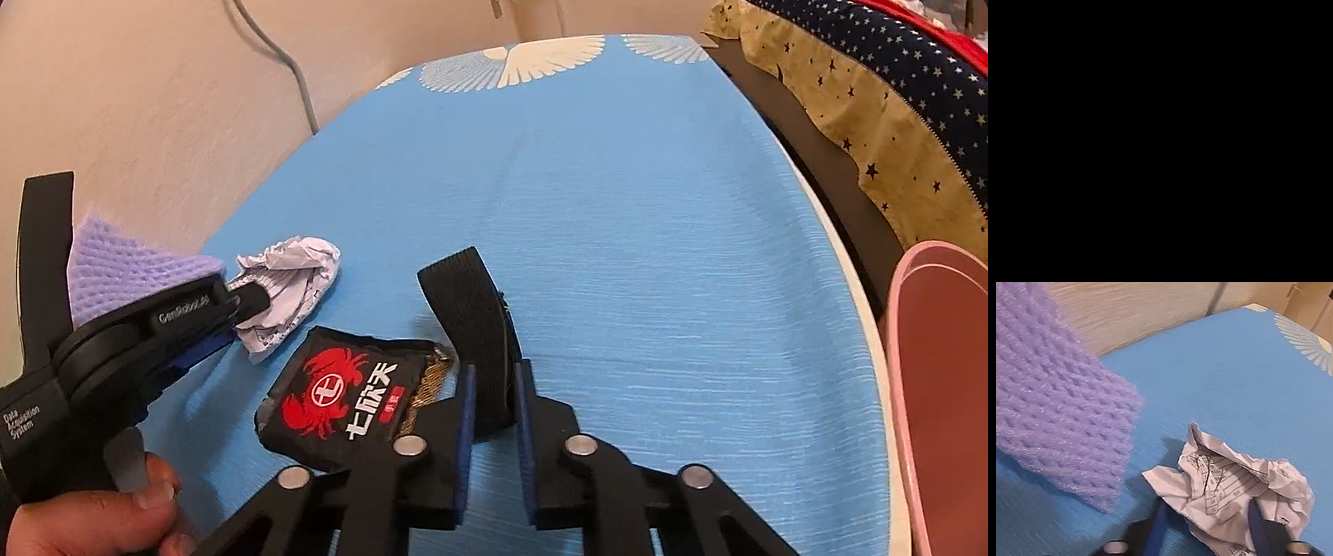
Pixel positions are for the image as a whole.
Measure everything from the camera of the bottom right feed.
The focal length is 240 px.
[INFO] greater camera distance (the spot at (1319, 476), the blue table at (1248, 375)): the blue table at (1248, 375)
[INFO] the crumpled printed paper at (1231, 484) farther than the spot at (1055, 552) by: 0.03 m
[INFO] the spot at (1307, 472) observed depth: 0.16 m
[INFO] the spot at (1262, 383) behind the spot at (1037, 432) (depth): 0.14 m
